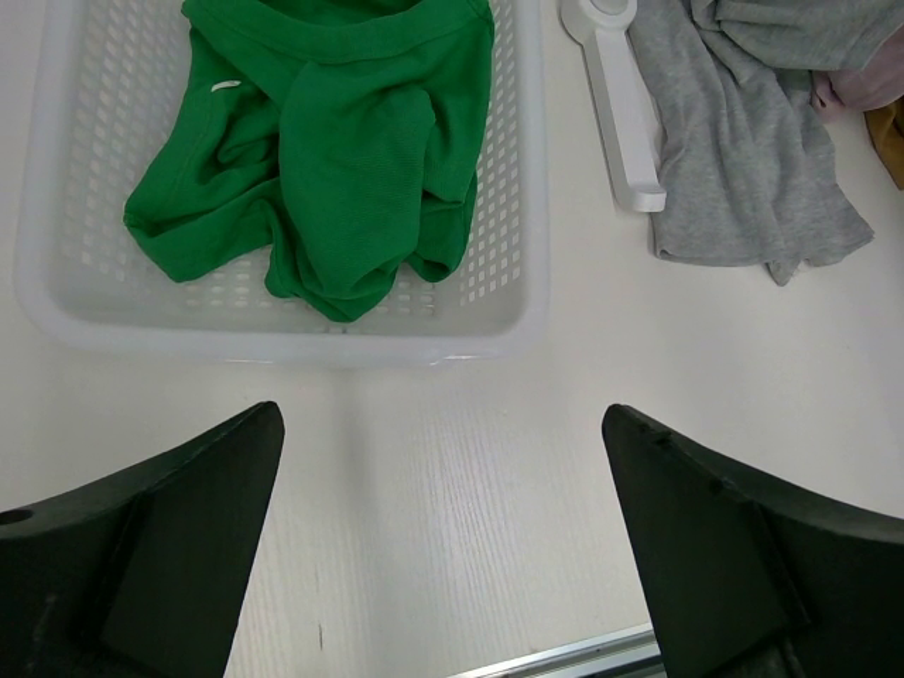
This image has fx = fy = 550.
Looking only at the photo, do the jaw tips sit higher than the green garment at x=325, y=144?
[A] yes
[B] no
B
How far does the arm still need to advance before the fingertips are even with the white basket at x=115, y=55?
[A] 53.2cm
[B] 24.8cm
B
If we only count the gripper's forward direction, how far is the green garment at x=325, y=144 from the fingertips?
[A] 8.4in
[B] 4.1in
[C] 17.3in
A
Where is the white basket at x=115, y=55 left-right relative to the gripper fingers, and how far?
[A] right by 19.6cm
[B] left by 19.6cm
B
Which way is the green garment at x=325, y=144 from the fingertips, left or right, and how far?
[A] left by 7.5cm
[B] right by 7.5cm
A
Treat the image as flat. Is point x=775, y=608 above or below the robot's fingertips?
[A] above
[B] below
B
